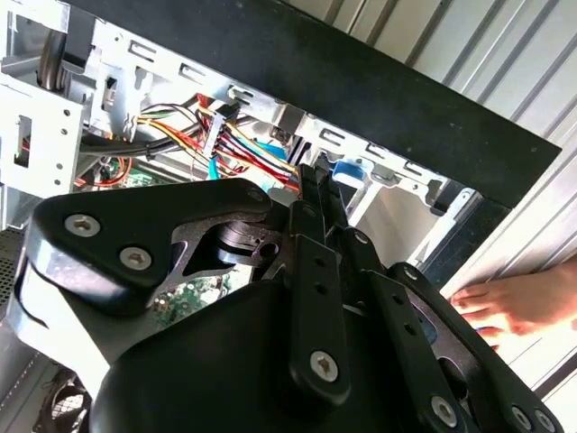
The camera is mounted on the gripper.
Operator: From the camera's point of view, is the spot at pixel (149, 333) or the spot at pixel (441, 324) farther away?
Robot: The spot at pixel (441, 324).
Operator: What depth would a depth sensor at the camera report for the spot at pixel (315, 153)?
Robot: 20.7 cm.
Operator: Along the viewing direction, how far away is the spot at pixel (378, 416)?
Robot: 6.8 cm.
